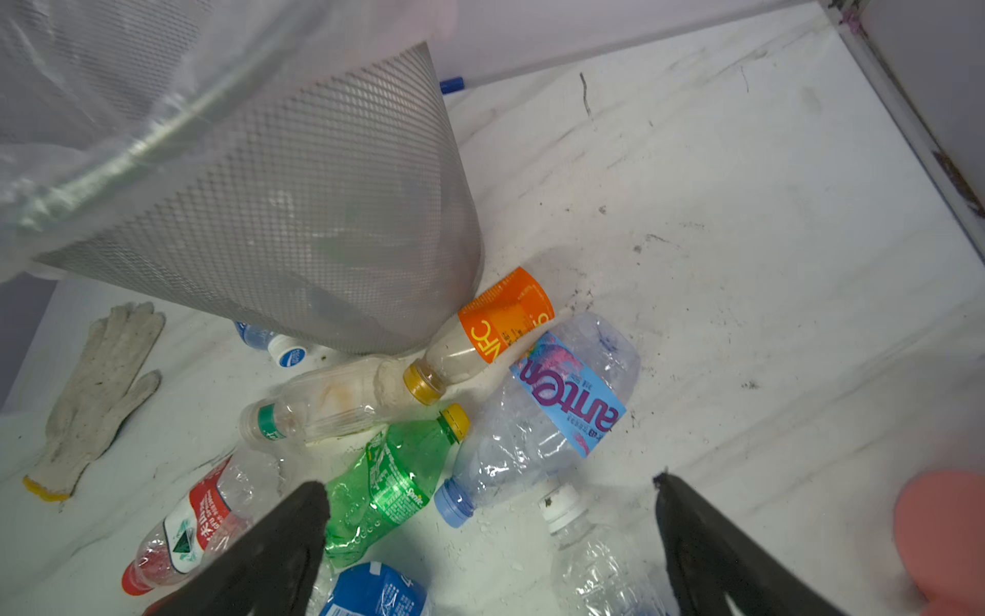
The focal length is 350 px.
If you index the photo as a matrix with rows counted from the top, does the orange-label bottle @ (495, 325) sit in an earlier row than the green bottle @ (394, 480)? yes
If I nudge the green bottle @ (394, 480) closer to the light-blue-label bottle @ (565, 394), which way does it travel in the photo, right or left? right
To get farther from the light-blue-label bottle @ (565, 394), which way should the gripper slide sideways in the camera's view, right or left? left
